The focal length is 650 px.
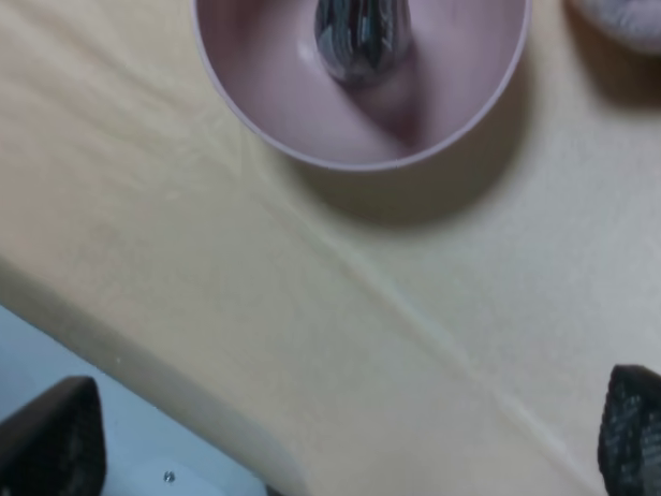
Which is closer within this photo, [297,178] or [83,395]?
[83,395]

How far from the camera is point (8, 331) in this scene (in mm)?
377

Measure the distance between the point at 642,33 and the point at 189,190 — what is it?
9.46 inches

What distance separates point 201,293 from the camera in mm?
375

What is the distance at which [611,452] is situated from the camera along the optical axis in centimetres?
11.0

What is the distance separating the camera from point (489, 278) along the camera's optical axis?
14.57 inches

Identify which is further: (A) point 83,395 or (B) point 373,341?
(B) point 373,341

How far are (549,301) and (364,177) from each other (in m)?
0.126

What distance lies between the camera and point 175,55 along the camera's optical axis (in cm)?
36.5

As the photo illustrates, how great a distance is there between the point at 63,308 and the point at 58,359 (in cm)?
2.9

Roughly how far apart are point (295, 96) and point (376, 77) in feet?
0.178

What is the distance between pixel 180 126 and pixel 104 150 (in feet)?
0.148

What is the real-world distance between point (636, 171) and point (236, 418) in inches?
10.40

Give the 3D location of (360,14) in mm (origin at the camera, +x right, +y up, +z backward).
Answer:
(11, 91, -256)

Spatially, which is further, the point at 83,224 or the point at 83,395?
the point at 83,224

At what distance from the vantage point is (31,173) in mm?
372

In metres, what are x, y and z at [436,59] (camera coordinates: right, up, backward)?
(0.056, 0.101, -0.351)

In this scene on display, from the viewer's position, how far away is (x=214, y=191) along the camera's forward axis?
14.57 inches

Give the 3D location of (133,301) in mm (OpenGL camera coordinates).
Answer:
(-113, -30, -376)

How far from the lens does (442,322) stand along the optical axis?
37.2cm

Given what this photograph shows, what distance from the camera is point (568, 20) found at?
35.8 centimetres
